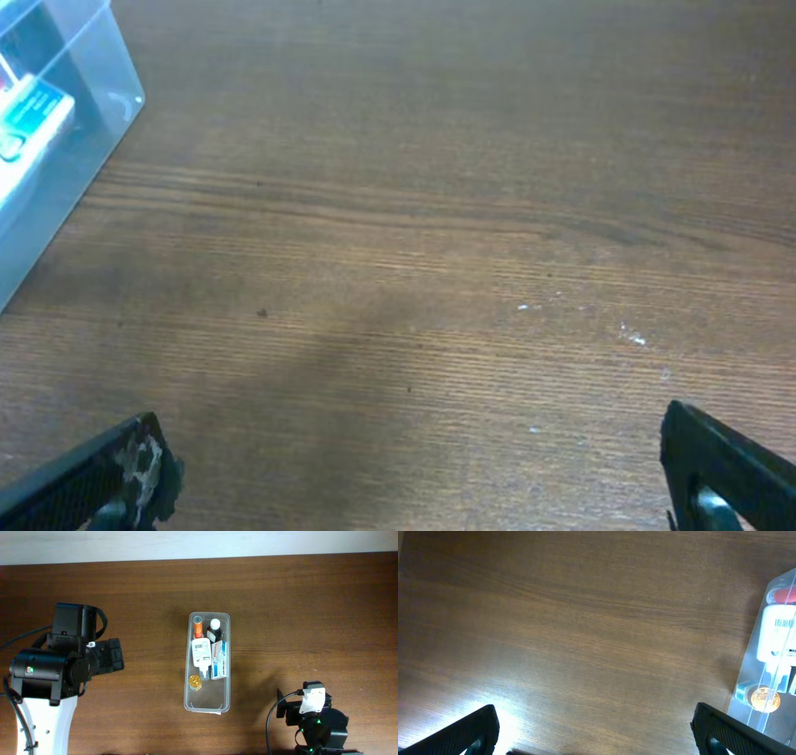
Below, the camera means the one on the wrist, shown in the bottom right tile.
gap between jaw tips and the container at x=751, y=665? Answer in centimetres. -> 36.7 centimetres
